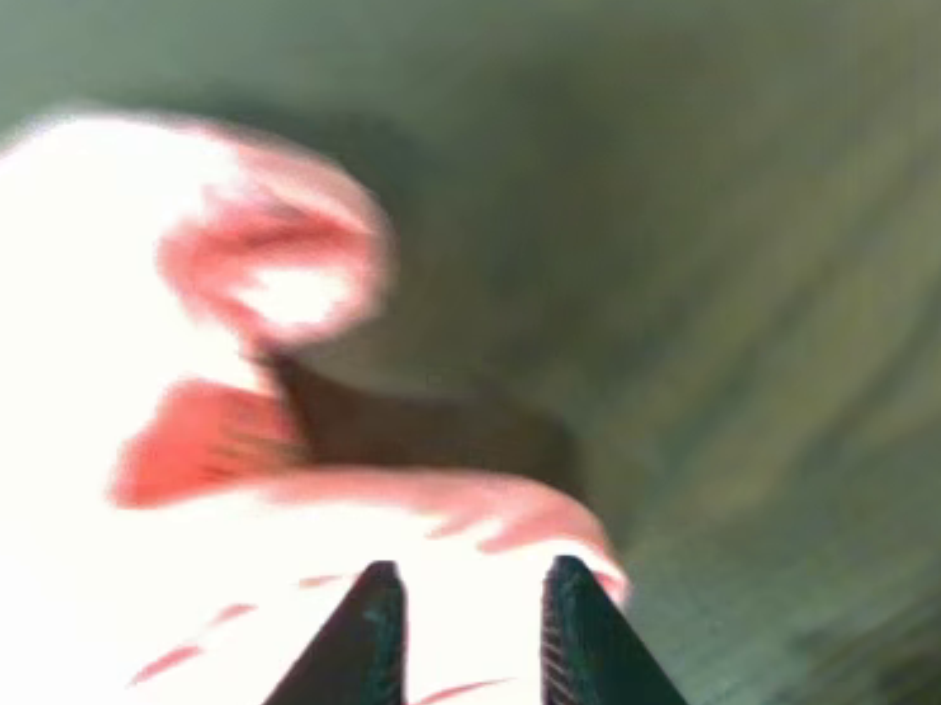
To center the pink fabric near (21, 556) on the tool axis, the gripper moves 11 cm left and 6 cm down.
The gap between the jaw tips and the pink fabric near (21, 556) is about 16 cm.
